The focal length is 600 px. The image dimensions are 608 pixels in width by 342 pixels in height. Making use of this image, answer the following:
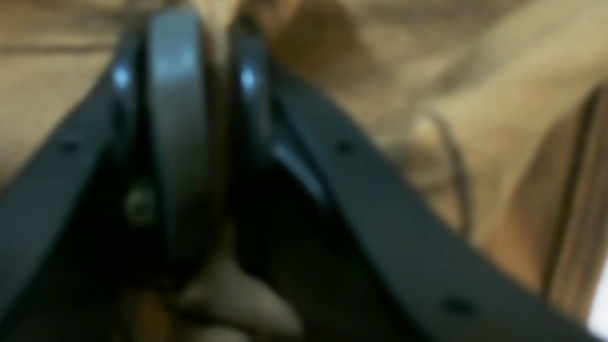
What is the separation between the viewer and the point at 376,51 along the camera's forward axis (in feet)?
0.435

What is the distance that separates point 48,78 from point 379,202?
0.261ft

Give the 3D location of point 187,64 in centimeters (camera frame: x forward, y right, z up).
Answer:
(8.9, -1.8, 1.6)

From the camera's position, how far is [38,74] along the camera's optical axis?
11.8 cm

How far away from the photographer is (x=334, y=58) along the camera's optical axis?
13.2cm

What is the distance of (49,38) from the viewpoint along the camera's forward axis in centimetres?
12.0

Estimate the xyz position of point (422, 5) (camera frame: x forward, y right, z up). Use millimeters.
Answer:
(134, 26, 37)

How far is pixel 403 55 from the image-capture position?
13.3 centimetres

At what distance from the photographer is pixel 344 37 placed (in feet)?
0.432

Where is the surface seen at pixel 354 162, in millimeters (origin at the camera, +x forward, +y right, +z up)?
(82, 6, 1)

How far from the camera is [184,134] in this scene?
0.293 feet

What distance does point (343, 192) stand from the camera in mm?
76

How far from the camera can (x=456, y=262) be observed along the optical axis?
6.8 centimetres
